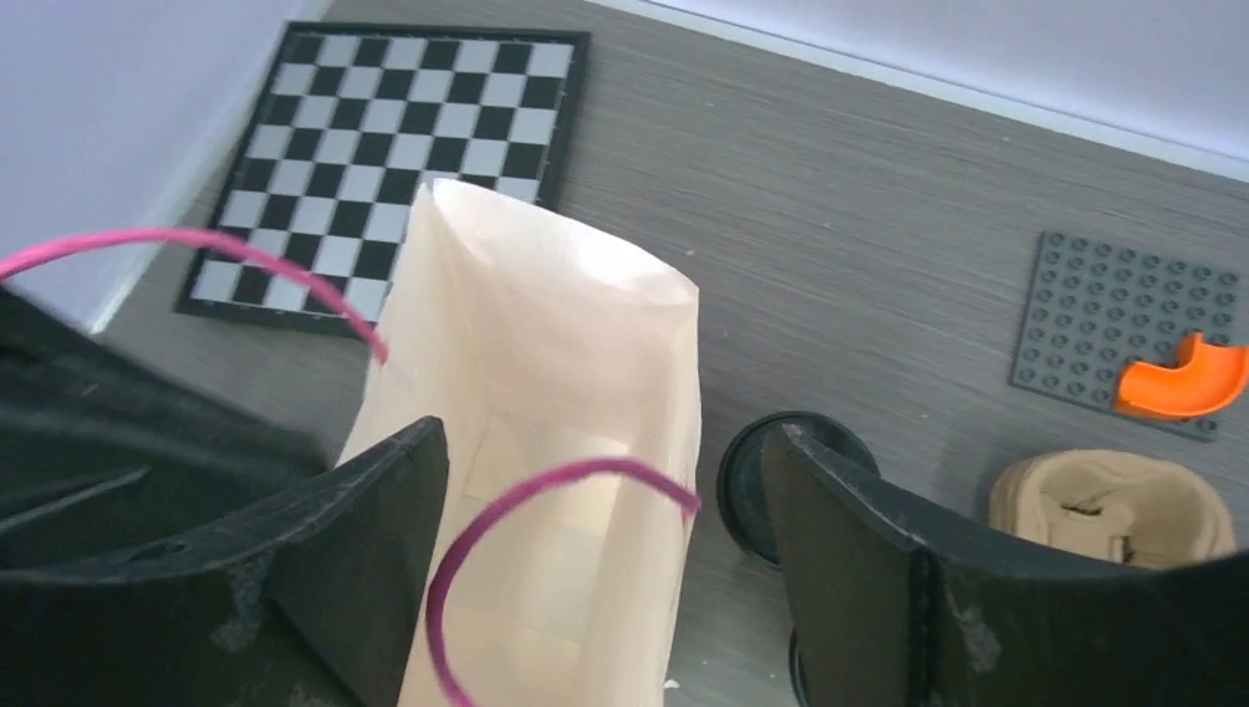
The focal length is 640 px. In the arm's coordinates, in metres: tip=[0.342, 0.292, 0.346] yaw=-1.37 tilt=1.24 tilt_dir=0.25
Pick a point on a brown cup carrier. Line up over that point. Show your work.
Brown cup carrier: pixel (1117, 507)
Going straight down, the gripper lands at: (671, 546)
Offset right in the picture: about 0.275 m
Offset up in the picture: about 0.017 m
Picture right, in the arm's axes = (cos(yaw), sin(yaw)) = (cos(-1.37), sin(-1.37)) = (0.199, -0.980)
Picture up, in the arm's axes = (-sin(yaw), cos(yaw)) = (0.980, 0.199)
Move = offset right * picture right + offset up * picture up = 0.275 * (0.199, -0.980) + 0.017 * (0.980, 0.199) = (0.071, -0.266) m
New position = tip + move = (0.342, 0.292) + (0.071, -0.266) = (0.413, 0.026) m
Length of the move = sqrt(0.071^2 + (-0.266)^2) = 0.275 m
Already lined up (within 0.02 m)? 0.275 >= 0.02, so no
